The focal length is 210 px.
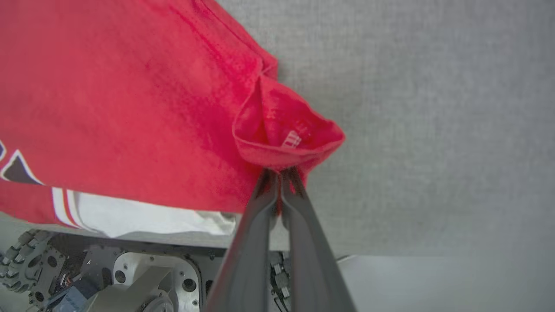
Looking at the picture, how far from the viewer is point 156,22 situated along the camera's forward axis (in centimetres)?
12.5

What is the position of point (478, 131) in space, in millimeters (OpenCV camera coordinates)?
(127, -14, 128)

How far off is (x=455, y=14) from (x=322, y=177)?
0.416 feet

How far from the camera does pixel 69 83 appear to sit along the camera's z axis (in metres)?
0.137

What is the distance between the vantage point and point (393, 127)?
0.435 feet

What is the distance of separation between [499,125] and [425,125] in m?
0.046

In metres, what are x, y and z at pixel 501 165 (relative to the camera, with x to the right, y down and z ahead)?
(0.146, 0.008, 0.129)

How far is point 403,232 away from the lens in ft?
0.472

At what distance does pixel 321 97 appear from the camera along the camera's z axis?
0.432 feet

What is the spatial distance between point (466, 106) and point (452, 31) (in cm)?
4.6

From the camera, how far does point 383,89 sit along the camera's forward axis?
0.129 m

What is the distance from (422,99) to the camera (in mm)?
129

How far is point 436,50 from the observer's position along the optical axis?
0.406ft

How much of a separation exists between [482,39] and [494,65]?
0.058ft
